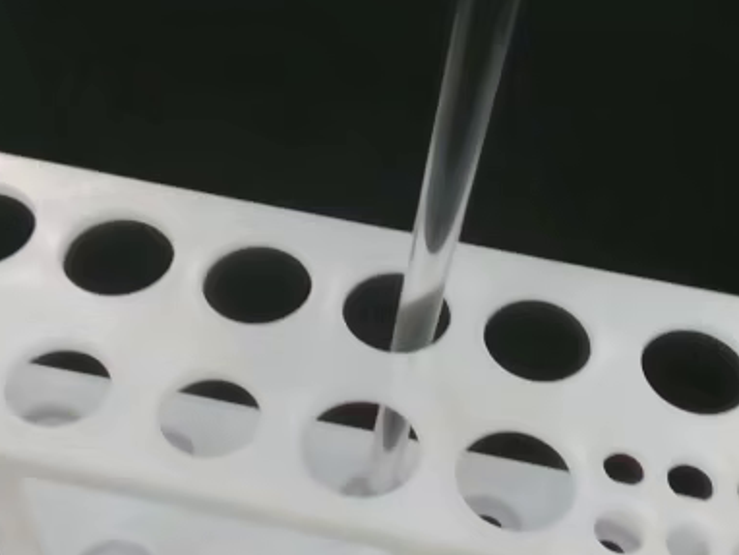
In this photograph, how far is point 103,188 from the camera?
0.818 feet

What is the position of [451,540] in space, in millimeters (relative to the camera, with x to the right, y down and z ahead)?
(14, 45, 201)

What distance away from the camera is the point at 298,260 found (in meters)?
0.241

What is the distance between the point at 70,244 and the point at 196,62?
7.04 inches

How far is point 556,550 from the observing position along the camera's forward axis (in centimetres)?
20.0

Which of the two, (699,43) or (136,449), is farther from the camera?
(699,43)

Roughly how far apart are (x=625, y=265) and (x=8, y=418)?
0.683ft

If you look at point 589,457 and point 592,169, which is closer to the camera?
point 589,457

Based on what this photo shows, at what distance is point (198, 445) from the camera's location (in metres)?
0.310

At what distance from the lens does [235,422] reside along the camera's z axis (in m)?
0.314

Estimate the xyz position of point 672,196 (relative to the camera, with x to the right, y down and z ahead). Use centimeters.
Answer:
(9.8, -2.6, 38.1)

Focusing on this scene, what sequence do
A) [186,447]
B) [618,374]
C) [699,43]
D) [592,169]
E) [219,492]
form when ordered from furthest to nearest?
[699,43] > [592,169] > [186,447] > [618,374] > [219,492]

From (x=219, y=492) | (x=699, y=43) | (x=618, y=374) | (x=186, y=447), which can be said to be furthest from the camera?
(x=699, y=43)

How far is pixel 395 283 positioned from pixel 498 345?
10.0cm

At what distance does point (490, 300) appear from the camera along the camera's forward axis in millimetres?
236

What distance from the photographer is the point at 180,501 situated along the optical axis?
0.209 metres

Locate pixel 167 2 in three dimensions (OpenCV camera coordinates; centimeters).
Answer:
(-7.1, -9.7, 42.6)

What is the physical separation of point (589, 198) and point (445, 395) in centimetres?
17.4

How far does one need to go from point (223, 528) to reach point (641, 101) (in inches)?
8.40

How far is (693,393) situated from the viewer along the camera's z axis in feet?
1.095

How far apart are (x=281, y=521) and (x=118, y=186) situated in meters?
0.084

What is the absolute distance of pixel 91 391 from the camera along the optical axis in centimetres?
31.7

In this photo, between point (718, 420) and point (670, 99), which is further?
point (670, 99)
